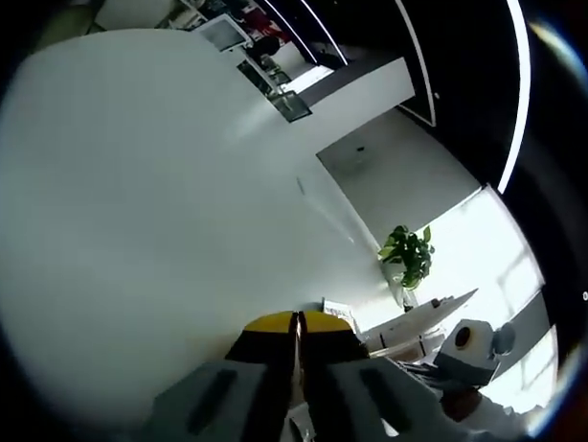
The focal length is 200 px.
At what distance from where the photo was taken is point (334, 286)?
10.88 inches

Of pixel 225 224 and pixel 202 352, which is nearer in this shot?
pixel 202 352

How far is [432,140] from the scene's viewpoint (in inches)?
104.06

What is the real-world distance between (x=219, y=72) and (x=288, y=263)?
1.525 ft

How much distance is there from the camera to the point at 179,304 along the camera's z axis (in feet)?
0.277

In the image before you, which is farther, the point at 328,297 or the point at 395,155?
the point at 395,155

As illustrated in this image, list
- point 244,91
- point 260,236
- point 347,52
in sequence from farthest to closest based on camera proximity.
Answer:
point 347,52 > point 244,91 > point 260,236

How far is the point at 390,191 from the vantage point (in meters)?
2.759

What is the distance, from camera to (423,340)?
0.196 metres

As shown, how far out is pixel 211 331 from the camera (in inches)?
3.57

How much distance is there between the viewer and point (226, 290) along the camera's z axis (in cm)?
11.8

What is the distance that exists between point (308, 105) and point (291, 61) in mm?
3909

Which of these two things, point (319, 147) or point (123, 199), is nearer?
point (123, 199)

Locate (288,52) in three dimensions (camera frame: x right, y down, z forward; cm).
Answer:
(-16.9, -494.6, 440.8)

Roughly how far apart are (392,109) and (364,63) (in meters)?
1.398

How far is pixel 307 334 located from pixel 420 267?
110.8cm

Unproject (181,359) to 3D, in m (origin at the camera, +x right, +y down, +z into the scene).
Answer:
(-0.052, 0.064, 0.066)

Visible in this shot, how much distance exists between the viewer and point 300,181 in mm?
428

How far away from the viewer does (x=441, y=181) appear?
2.356 metres

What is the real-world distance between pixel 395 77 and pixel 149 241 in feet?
11.020

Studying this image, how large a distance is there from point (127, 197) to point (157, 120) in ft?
0.296

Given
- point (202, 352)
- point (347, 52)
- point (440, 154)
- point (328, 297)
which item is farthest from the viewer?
point (347, 52)

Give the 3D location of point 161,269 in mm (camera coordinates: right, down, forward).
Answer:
(-68, 25, 86)
